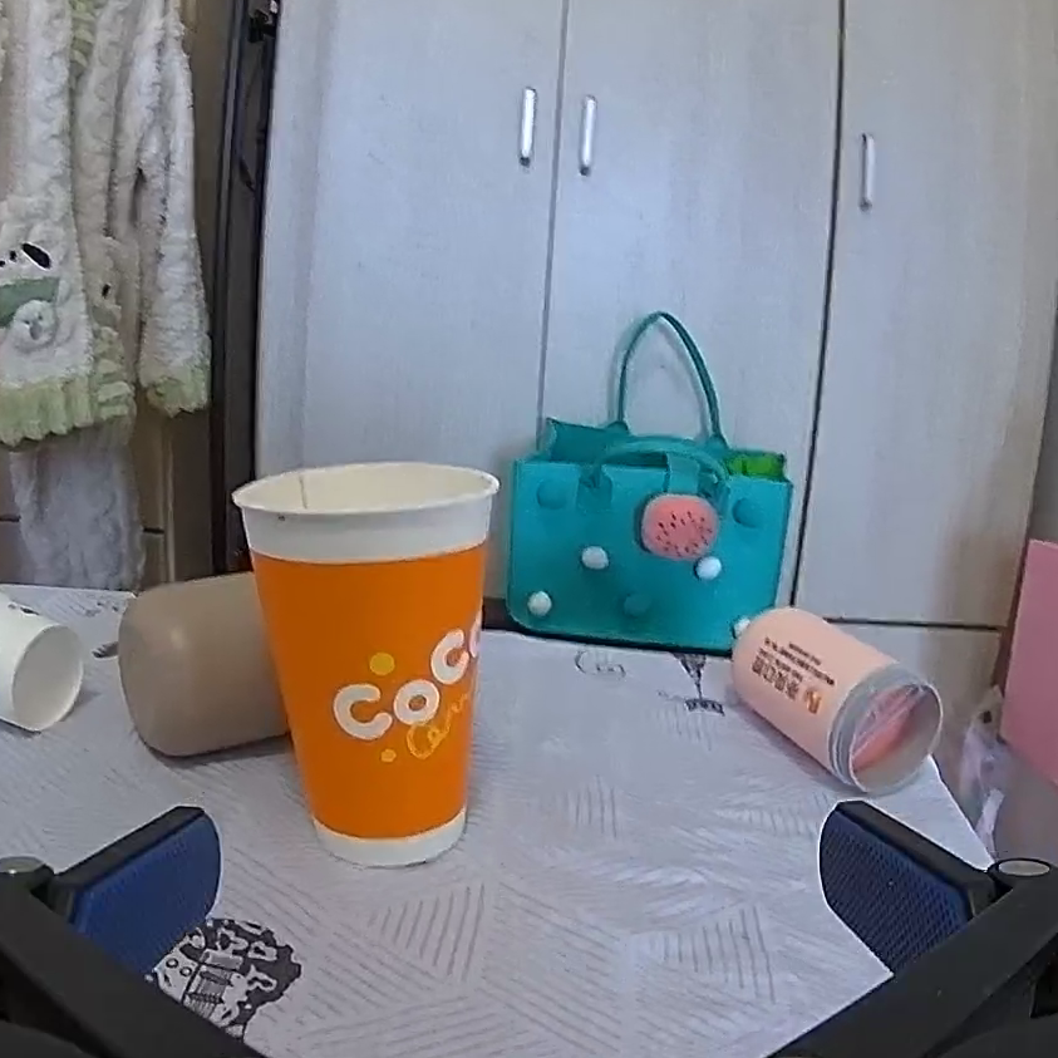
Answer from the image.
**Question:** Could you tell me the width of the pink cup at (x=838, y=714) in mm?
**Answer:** around 59 millimetres

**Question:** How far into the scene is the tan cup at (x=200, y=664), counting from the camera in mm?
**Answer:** around 367 millimetres

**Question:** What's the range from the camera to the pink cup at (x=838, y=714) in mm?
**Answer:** around 396 millimetres

